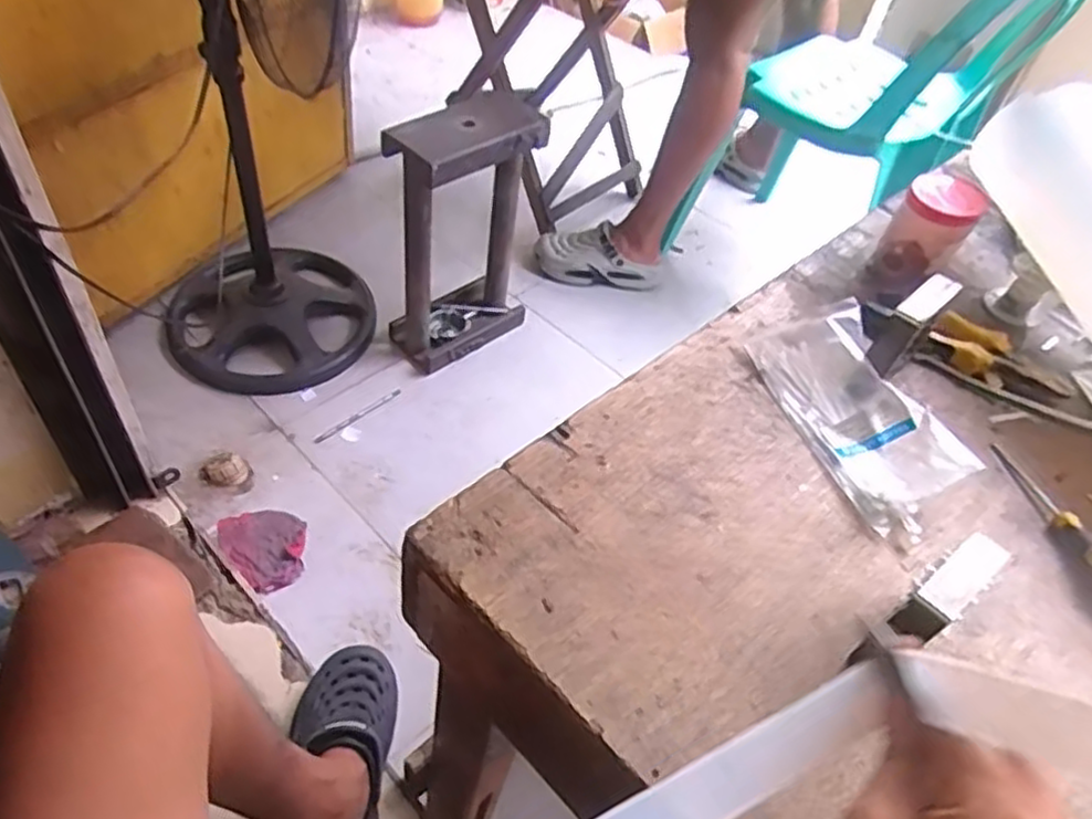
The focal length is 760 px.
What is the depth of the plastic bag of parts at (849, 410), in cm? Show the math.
Endpoints: (755, 334), (919, 538)
Real size ≈ 19.1 cm
Size in pixels = √((919 − 755)² + (538 − 334)²) = 262 px
Depth = focal length × real size / size in pixels = 760 × 19.1 / 262 = 55.4 cm
